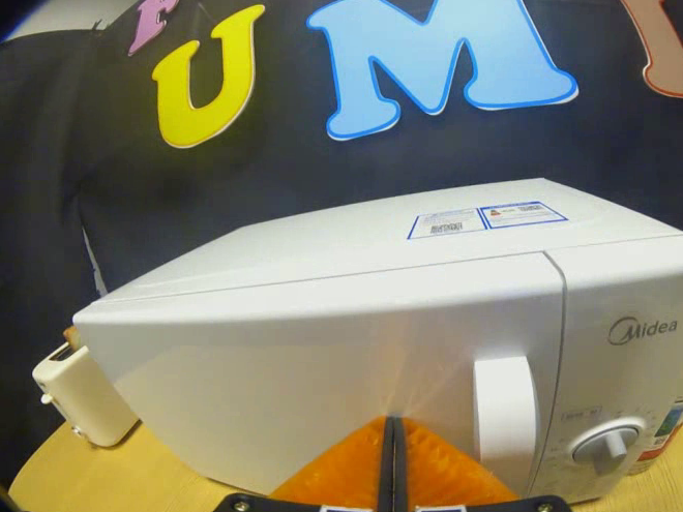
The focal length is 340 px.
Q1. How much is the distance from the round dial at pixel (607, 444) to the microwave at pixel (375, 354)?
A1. 12.2 cm

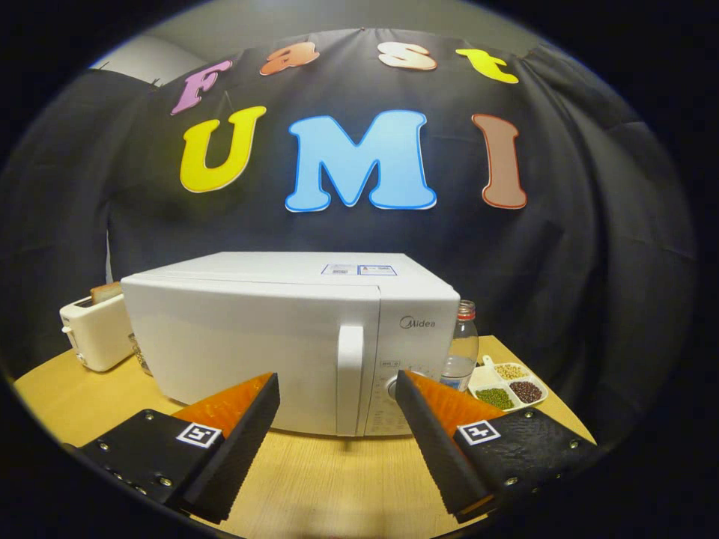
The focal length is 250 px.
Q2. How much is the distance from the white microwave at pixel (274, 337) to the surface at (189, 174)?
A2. 71.0 cm

